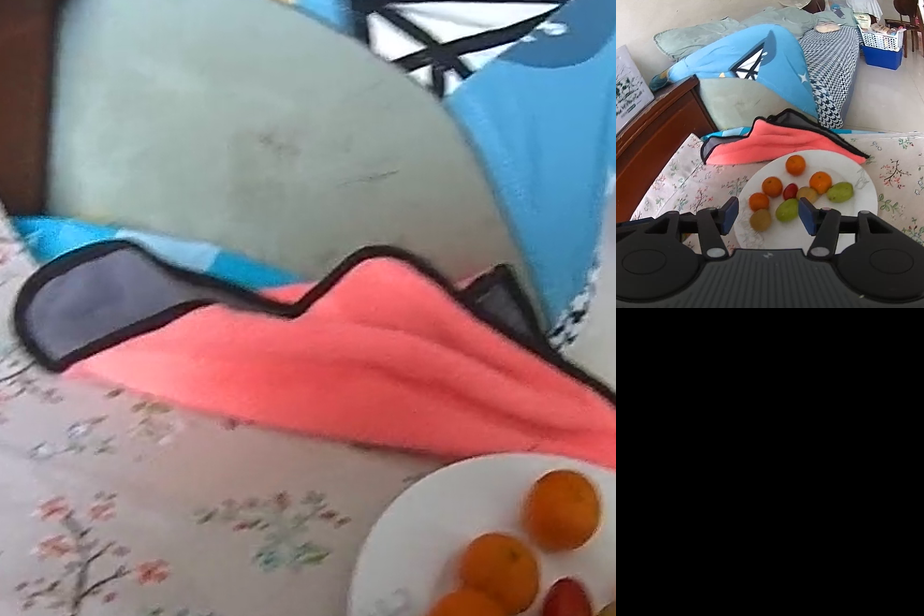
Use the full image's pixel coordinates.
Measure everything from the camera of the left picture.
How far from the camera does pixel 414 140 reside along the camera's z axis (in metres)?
0.408

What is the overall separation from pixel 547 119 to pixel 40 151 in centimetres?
29.0

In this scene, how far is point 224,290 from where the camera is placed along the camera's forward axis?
37.7 centimetres

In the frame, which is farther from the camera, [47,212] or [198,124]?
[47,212]

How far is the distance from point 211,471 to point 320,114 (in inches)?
7.97

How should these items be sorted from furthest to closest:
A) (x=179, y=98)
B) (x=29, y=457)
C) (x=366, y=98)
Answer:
(x=179, y=98), (x=366, y=98), (x=29, y=457)

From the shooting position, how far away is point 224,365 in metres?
0.338

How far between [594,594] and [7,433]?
25.2 centimetres

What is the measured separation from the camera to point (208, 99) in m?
0.435

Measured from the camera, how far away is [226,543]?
288 millimetres

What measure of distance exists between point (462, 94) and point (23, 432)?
25.8 cm

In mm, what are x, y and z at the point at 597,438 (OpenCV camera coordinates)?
(140, 58, 365)

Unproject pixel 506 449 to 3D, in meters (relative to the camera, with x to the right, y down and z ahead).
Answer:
(0.091, 0.062, 0.356)

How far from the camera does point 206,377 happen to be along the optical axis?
1.109ft

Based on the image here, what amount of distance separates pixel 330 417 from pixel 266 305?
0.065 m

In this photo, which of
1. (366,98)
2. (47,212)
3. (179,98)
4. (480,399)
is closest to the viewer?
(480,399)

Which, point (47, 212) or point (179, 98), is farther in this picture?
point (47, 212)

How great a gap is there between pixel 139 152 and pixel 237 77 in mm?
80

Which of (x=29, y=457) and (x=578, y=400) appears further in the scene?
(x=578, y=400)

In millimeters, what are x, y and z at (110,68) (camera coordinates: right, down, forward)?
(-110, -143, 445)

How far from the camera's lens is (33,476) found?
295 mm

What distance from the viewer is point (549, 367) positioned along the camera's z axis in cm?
37.0

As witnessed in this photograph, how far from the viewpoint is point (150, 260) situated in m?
0.368
